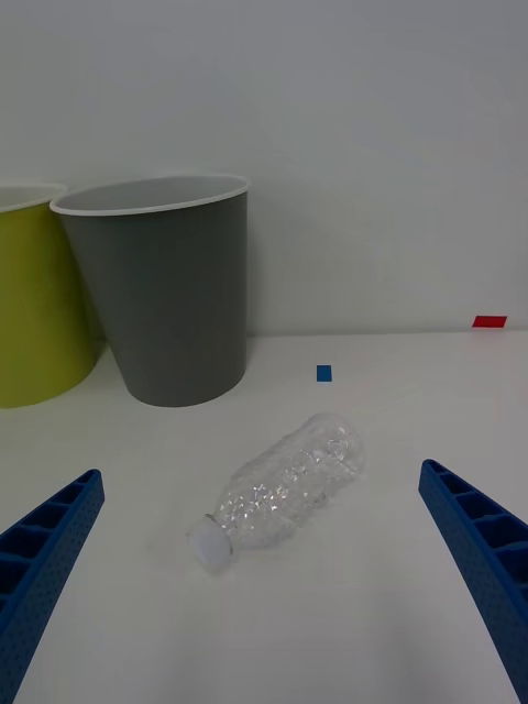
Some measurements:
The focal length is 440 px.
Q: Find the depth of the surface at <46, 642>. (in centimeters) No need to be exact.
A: ~28 cm.
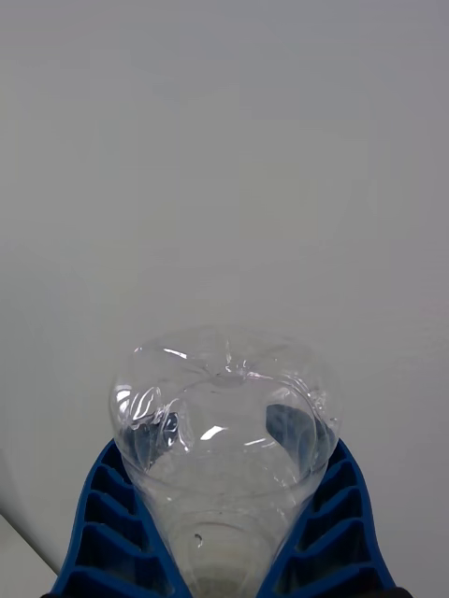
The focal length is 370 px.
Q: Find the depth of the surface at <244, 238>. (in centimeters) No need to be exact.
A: ~26 cm.
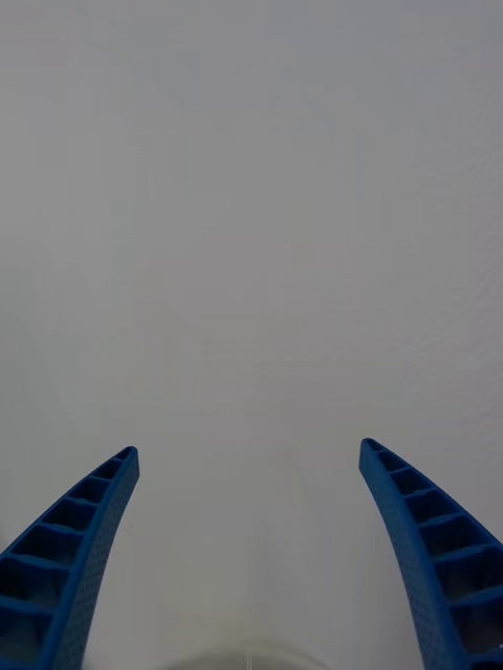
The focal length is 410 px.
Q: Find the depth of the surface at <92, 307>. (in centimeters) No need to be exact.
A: ~30 cm.
